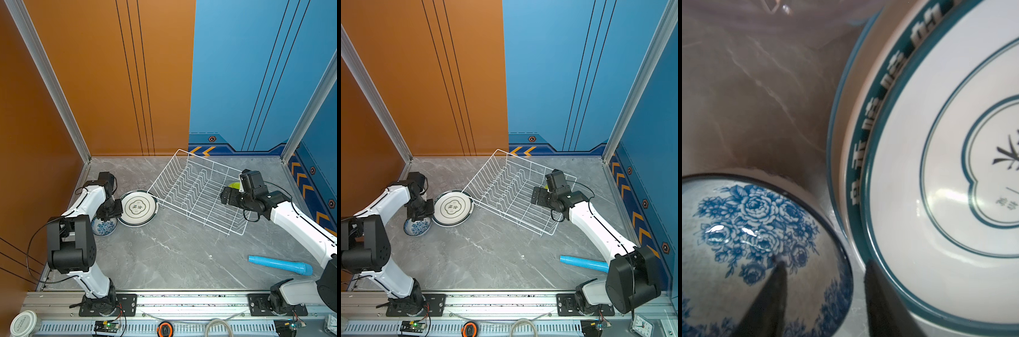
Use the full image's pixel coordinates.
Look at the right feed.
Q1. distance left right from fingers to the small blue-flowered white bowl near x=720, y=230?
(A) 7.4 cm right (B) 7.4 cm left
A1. (B)

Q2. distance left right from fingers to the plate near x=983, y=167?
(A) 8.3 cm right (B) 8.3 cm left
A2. (A)

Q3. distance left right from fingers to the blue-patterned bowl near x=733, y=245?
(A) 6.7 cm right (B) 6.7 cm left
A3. (B)

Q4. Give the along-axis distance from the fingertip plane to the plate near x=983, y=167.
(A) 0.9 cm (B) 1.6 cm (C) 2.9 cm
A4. (C)

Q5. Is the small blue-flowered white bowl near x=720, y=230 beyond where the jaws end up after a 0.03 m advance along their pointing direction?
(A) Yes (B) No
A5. (A)

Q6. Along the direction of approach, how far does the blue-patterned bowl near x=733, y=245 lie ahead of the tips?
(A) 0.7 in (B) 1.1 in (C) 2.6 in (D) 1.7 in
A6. (D)

